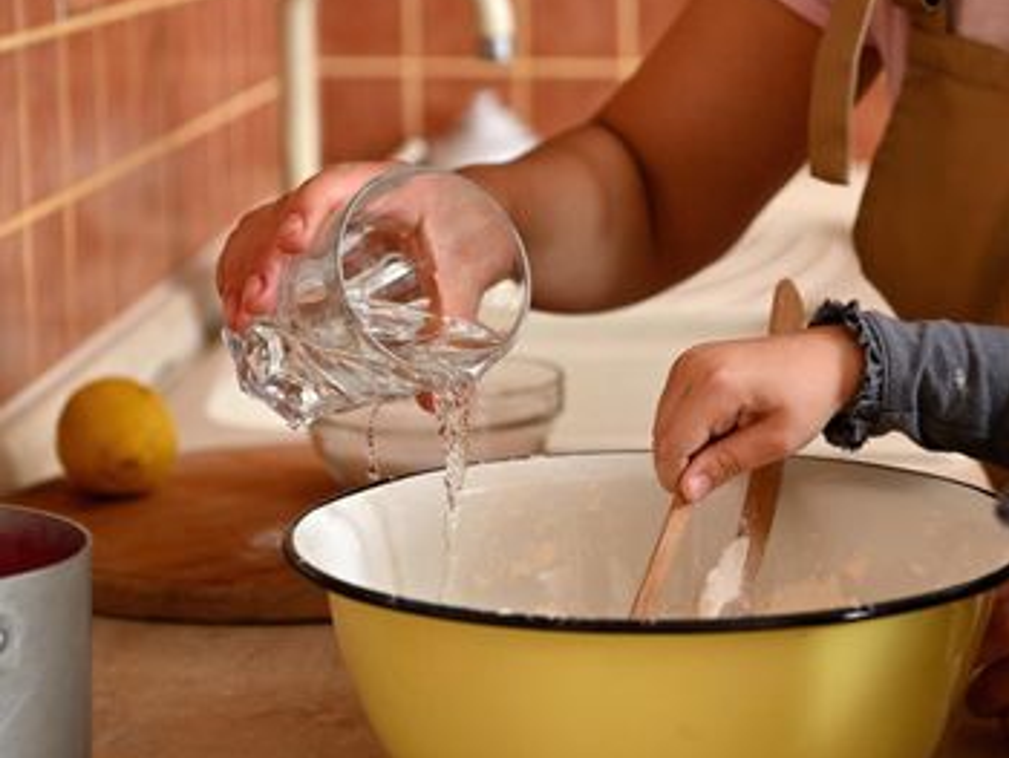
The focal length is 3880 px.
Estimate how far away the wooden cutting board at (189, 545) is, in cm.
235.5
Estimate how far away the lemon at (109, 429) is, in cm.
241.0
